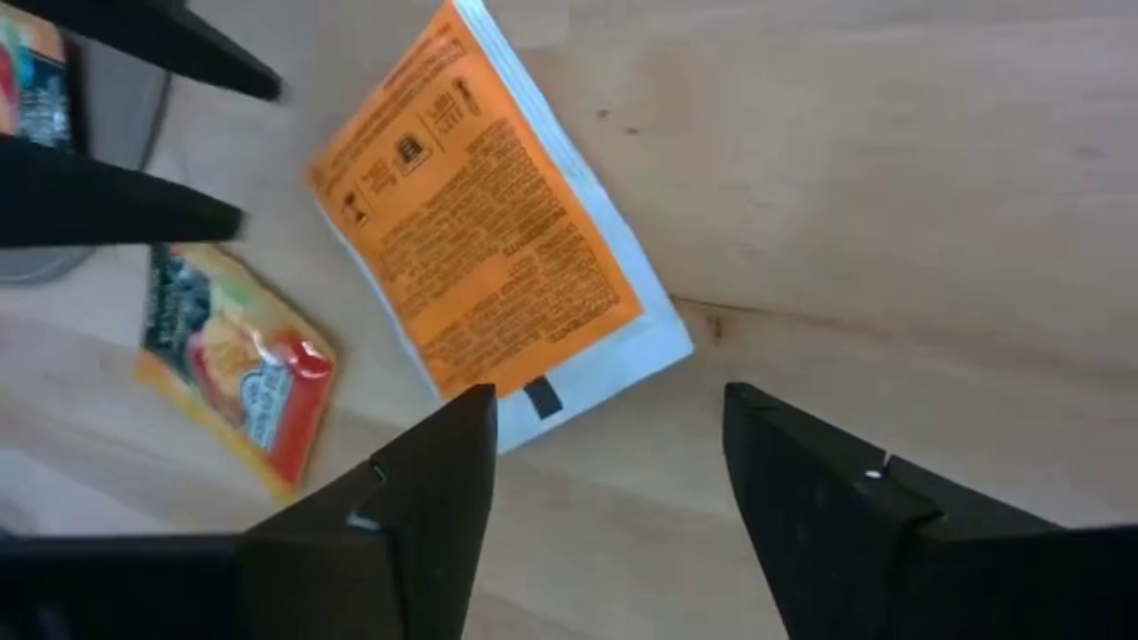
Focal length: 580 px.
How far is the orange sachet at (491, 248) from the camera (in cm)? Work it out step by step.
Actual size ≈ 8.0 cm
Endpoints: (382, 80), (594, 407)
Size in the image = √((594 − 382)² + (407 − 80)²) = 390 px
Depth = focal length × actual size ÷ size in the image = 580 × 8.0 ÷ 390 = 11.9 cm
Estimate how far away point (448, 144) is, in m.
0.116
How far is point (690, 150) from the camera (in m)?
0.099
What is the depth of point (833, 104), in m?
0.087
